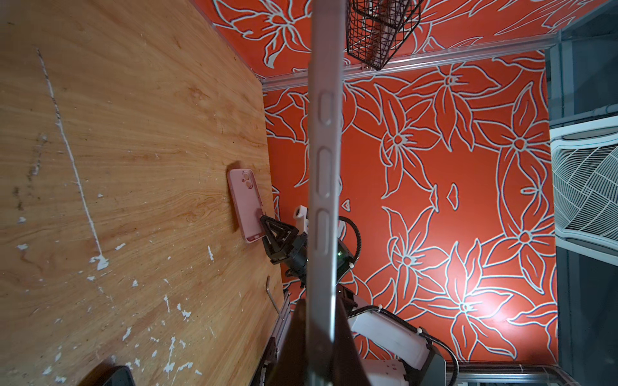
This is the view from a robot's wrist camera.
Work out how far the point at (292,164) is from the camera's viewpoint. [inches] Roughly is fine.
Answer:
32 in
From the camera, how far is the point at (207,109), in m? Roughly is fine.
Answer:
0.40 m
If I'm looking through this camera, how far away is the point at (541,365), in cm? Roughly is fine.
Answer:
75 cm
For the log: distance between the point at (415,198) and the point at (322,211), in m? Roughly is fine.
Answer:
0.79 m
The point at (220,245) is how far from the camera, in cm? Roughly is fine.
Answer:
41 cm
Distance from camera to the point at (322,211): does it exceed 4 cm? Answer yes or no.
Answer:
Yes
